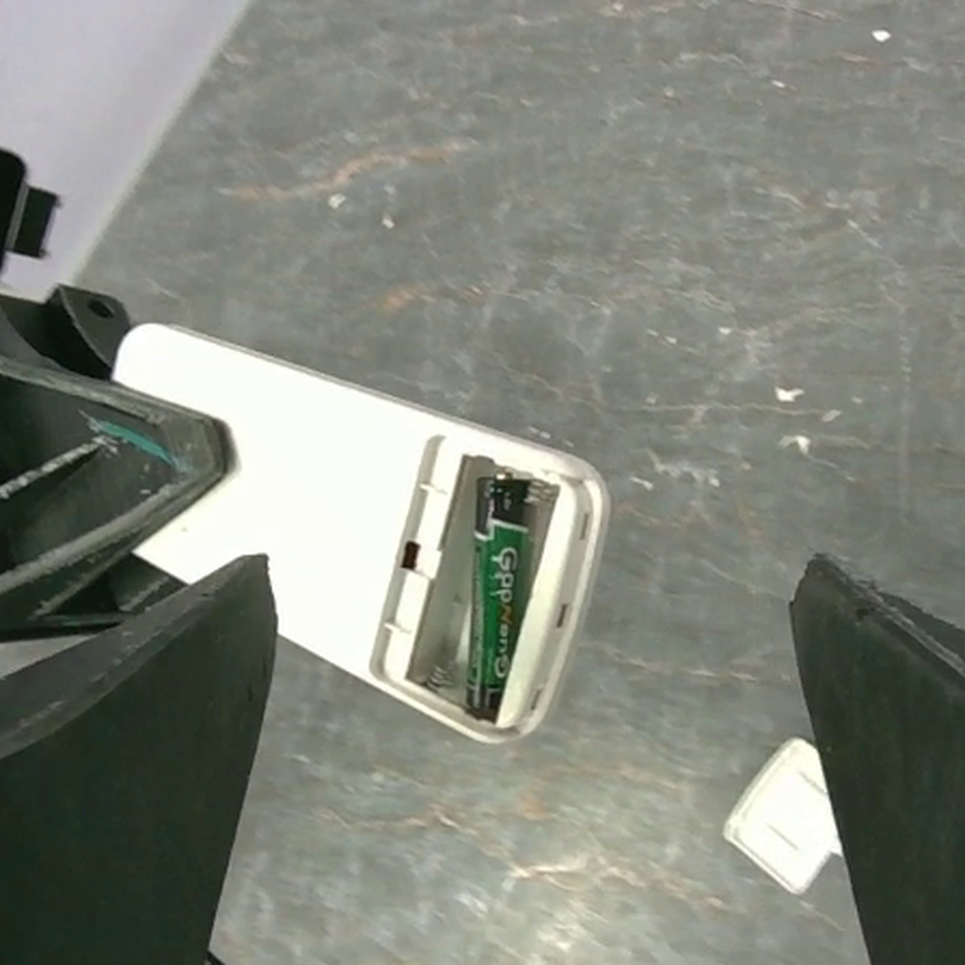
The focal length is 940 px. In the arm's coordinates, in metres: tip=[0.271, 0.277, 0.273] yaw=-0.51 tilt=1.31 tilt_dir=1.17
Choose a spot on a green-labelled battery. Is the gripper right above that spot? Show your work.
Green-labelled battery: pixel (499, 523)
Spot straight below the gripper: (566, 596)
Error right in the picture ≈ -0.011 m
Error up in the picture ≈ 0.014 m
Picture right, in the arm's axes = (cos(yaw), sin(yaw)) = (cos(-0.51), sin(-0.51)) = (0.873, -0.488)
Picture up, in the arm's axes = (-sin(yaw), cos(yaw)) = (0.488, 0.873)
Move = error right × picture right + error up × picture up = -0.011 × (0.873, -0.488) + 0.014 × (0.488, 0.873) = (-0.003, 0.018) m
New position = tip + move = (0.271, 0.277) + (-0.003, 0.018) = (0.268, 0.295) m
Length of the move = √((-0.003)² + 0.018²) = 0.018 m
Lined up (within 0.02 m)? 0.018 < 0.02, so yes
